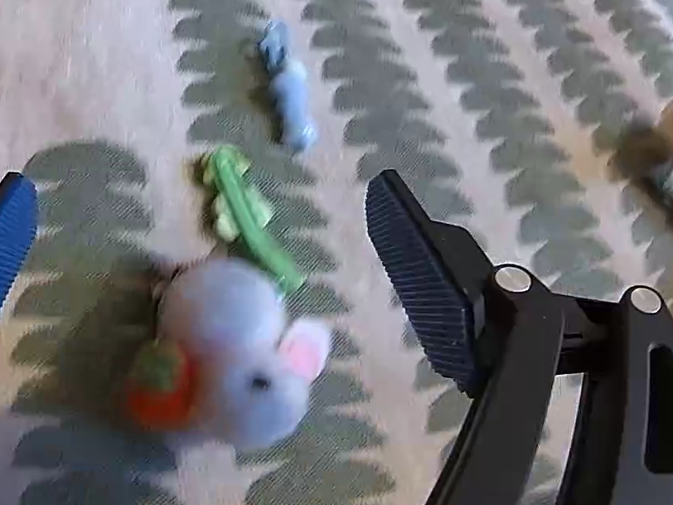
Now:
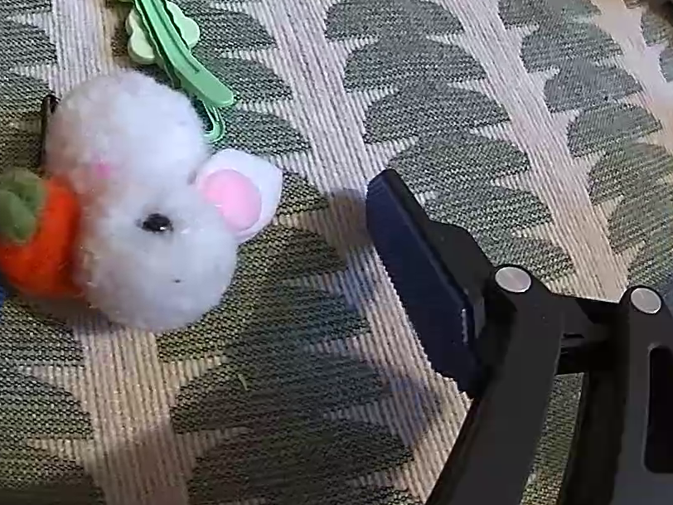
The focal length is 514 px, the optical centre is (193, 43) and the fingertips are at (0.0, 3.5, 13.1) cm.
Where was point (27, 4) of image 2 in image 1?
[123, 176]
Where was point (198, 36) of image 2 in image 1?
[269, 218]
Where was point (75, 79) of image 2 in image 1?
[171, 249]
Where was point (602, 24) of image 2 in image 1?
[587, 200]
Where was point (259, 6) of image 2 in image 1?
[317, 189]
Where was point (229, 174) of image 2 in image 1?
[300, 338]
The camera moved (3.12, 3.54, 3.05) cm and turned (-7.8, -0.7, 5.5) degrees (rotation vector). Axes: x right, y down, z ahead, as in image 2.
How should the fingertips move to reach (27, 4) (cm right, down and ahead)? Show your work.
Match in image 1: (123, 176)
Lens distortion: small
Corrected for the turn = (123, 176) rotated by (7.8, 0.7, -5.5) degrees = (141, 109)
Shift in x = 141 - 27 = 114 px
Pixels from centre = 141 - 193 = -52 px
Depth = (focal length × move right - pixels from centre × move ahead) / shift = (514 × 3.12 - (-52) × 3.05) / 114 = (1603.68 - (-158.6)) / 114 = 1762.28 / 114 = 15.5 cm
Right of the camera ≈ -5.2 cm
Down from the camera ≈ -1.2 cm
From the fingertips = (right, down, depth) - fingertips = (-5.2, -1.2, 15.5) - (0.0, 3.5, 13.1) = (-5.2, -4.7, 2.4) cm
Between the fingers? no
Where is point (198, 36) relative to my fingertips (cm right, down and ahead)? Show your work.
Match in image 1: (269, 218)
Lens distortion: too large to triangulate
Depth ≈ 14.2 cm
Right of the camera = (x - centre x) × depth / focal length = (198 - 193) × 14.2 / 514 = 0.1 cm
Down from the camera = (y - centre y) × depth / focal length = (36 - 43) × 14.2 / 514 = -0.2 cm
From the fingertips = (right, down, depth) - fingertips = (0.1, -0.2, 14.2) - (0.0, 3.5, 13.1) = (0.1, -3.7, 1.1) cm
Between the fingers? no
